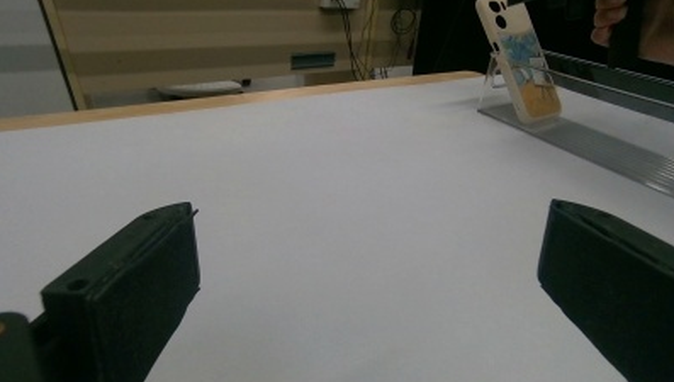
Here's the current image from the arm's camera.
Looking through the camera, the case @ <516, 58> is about 44.9 cm away.
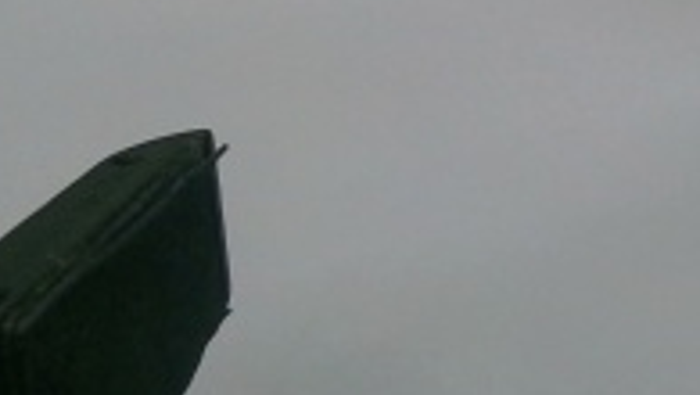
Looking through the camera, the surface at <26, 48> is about 32.2 cm away.
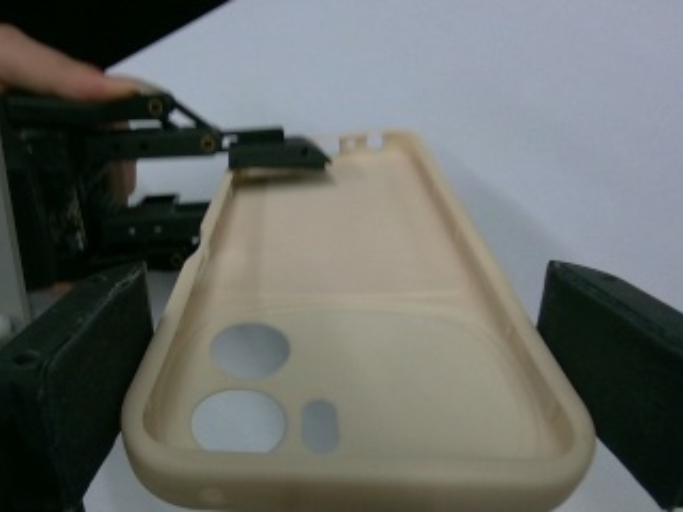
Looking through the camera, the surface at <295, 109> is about 32.7 cm away.
